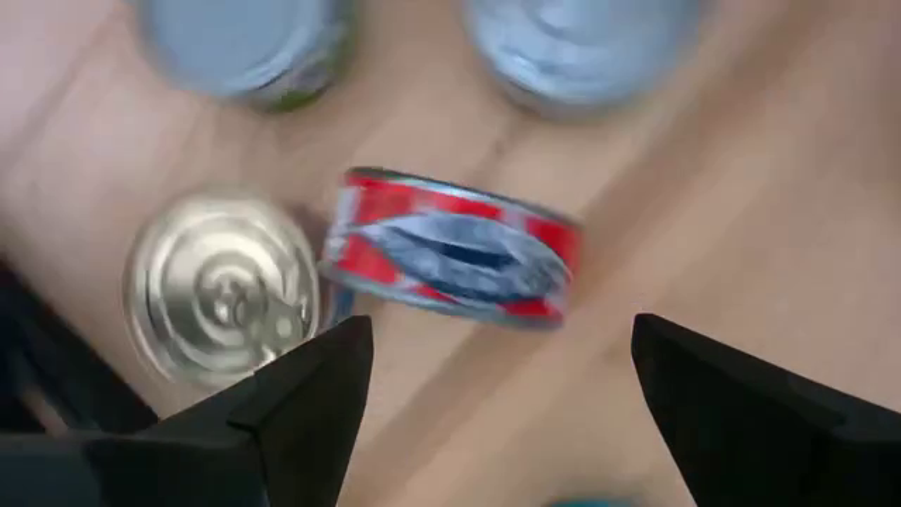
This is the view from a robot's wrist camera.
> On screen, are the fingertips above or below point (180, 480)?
above
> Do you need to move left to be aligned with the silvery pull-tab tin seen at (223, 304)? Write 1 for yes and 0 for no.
1
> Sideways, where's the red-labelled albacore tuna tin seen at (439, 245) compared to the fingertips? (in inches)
0.6 in to the left
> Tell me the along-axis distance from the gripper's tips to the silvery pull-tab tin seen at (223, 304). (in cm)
about 7.0 cm
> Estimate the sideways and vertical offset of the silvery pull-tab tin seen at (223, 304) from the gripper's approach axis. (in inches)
4.1 in to the left, 1.0 in down
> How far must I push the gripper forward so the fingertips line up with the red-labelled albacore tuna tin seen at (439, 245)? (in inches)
about 0.8 in
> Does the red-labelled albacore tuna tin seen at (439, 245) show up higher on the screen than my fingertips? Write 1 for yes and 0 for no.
1
